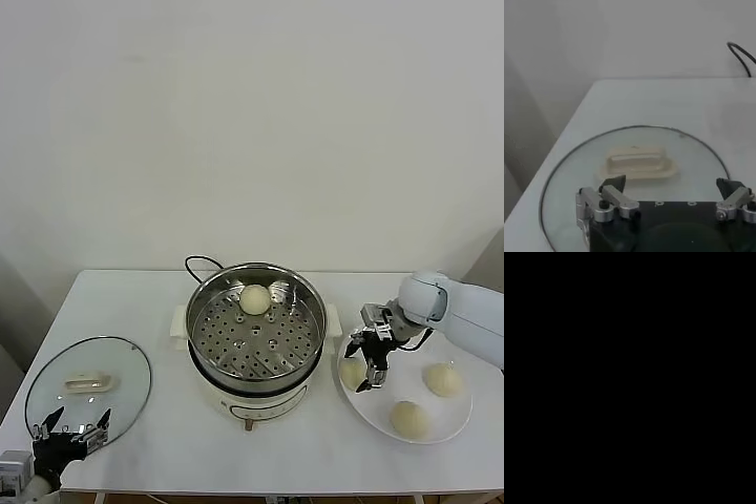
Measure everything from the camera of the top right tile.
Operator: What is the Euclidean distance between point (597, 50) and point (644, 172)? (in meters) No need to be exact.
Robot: 0.43
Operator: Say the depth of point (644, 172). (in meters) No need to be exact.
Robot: 0.31
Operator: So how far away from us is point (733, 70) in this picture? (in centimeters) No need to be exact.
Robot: 61
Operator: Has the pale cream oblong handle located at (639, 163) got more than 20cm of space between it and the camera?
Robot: yes
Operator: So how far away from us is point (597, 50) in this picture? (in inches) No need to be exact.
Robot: 25
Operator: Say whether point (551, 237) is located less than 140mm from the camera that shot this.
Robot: no
